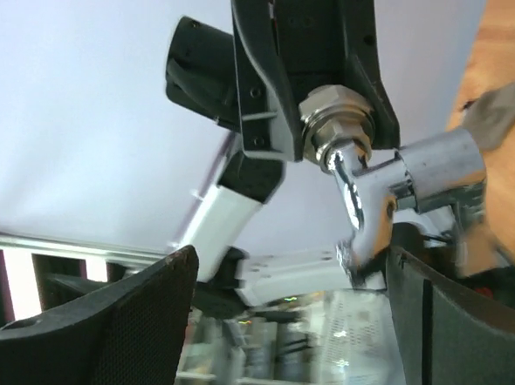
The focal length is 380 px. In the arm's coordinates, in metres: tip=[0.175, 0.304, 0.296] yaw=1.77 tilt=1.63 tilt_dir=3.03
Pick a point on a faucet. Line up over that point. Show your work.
Faucet: at (430, 178)
Spot straight below the gripper: right of the image
Gap right in the image ≈ 0.037 m (measured parallel to the ground, though from here the point appears left of the landing spot)
Gap up in the image ≈ 0.013 m
Image right, in the arm's axes = (cos(yaw), sin(yaw)) = (cos(1.77), sin(1.77)) = (-0.198, 0.980)
Image up, in the arm's axes = (-sin(yaw), cos(yaw)) = (-0.980, -0.198)
Move = gap right · image right + gap up · image up = 0.037 · (-0.198, 0.980) + 0.013 · (-0.980, -0.198) = (-0.020, 0.034) m
Target = tip + move = (0.175, 0.304) + (-0.020, 0.034) = (0.155, 0.338) m
Distance to move = √((-0.020)² + 0.034²) = 0.039 m
Lined up before moving (within 0.02 m)? 0.039 ≥ 0.02, so no
